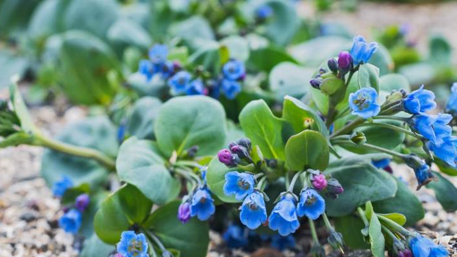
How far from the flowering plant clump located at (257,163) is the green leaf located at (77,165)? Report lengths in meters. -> 0.086 meters.
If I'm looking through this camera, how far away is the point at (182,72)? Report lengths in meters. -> 0.314 meters.
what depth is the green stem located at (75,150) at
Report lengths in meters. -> 0.320 meters.
